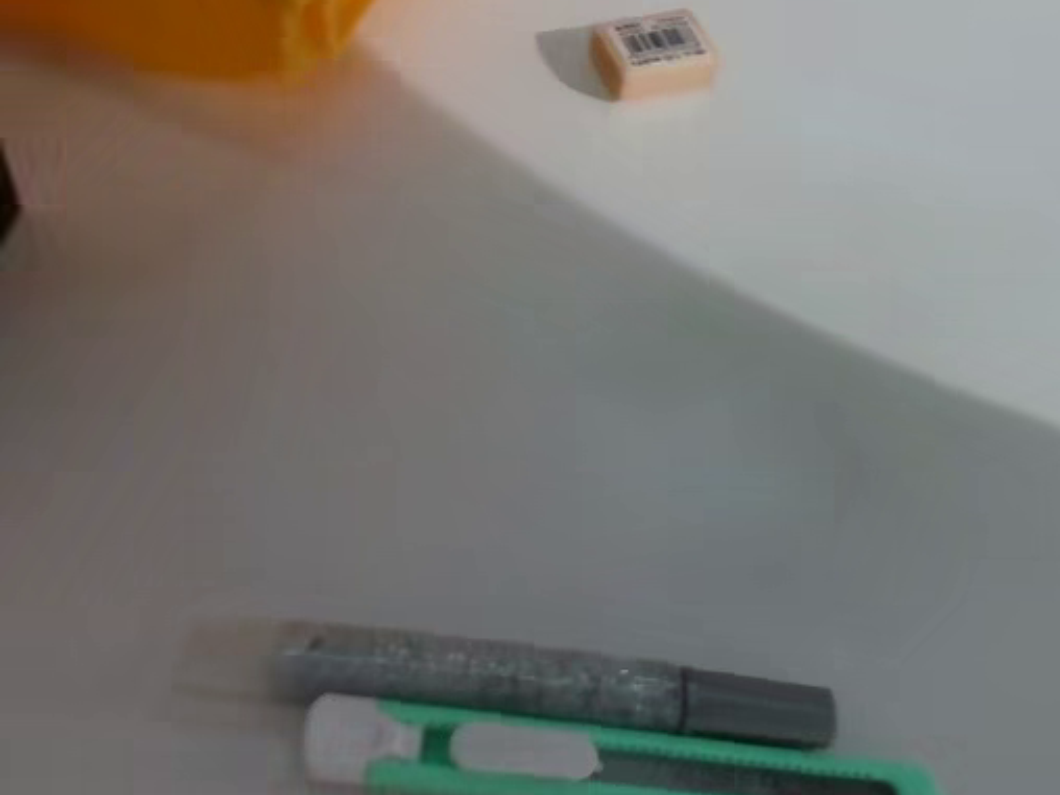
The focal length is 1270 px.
**From this photo, how wide is the small tan eraser @ (647, 55) (centimetres)?**
Around 2.2 cm across.

**how long is the thing, the small tan eraser @ (647, 55)
Report lengths in centimetres.**
About 3.4 cm.

**What's the distance from my viewpoint to the small tan eraser @ (647, 55) (centimetres)?**
It's roughly 35.9 cm from the lens.

